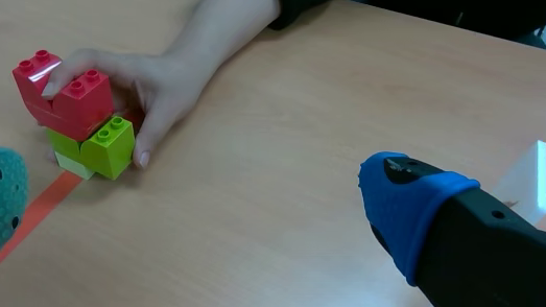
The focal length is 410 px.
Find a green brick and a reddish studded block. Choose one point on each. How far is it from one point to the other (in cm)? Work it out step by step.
Green brick: at (108, 148), depth ≈ 30.8 cm
Reddish studded block: at (80, 109), depth ≈ 28.9 cm
Difference in the image plane ≈ 3.1 cm
Depth difference = 30.8 - 28.9 = 1.9 cm
Distance = √(difference in the image plane² + depth difference²) = √(3.1² + 1.9²) = 3.6 cm
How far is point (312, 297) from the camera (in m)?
0.288
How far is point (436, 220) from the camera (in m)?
0.087
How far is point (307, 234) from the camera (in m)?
0.323
